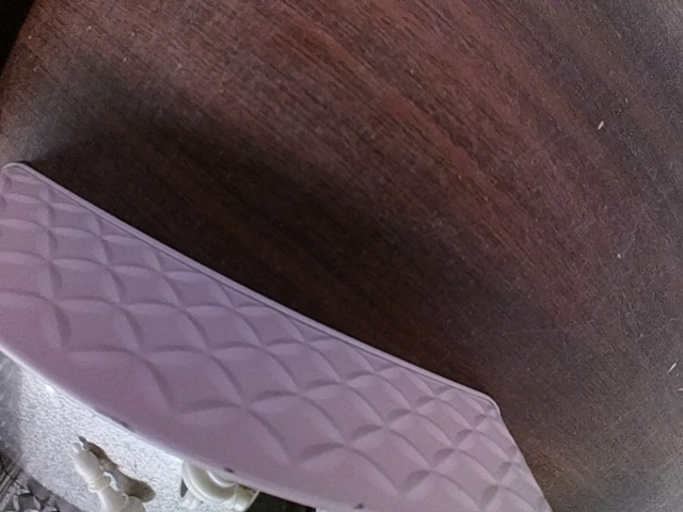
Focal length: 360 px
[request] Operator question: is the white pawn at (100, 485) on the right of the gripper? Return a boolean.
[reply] false
